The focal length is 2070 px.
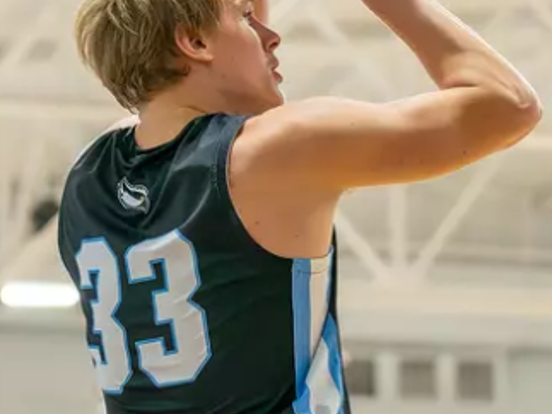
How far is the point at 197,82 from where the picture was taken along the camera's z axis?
10.7ft

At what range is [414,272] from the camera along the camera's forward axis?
14.4 m

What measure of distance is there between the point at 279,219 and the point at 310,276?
0.35 ft

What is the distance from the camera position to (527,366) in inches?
751

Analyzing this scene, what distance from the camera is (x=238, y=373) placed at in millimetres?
3168

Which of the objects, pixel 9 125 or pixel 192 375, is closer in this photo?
pixel 192 375

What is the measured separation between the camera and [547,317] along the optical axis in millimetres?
17238

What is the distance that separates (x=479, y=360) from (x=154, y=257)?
52.3 ft

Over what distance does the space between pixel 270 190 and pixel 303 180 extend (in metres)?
0.06

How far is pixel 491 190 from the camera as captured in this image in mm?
18913

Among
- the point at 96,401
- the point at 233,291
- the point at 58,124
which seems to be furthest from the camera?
the point at 96,401

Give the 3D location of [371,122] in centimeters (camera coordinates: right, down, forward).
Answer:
(14, -12, 306)

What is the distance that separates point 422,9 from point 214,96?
0.36m

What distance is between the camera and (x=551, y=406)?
19.0 m

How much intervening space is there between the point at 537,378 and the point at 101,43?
16.2 m

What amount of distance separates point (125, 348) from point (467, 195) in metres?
11.4

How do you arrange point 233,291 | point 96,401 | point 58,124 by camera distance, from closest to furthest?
point 233,291 → point 58,124 → point 96,401

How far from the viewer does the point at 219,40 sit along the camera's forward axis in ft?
10.6

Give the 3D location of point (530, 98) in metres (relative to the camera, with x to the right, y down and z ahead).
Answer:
(0.39, -0.16, 3.15)

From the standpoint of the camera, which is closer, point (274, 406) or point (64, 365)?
point (274, 406)

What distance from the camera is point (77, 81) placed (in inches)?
450

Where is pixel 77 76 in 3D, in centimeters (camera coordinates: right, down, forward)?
(-110, -72, 1147)
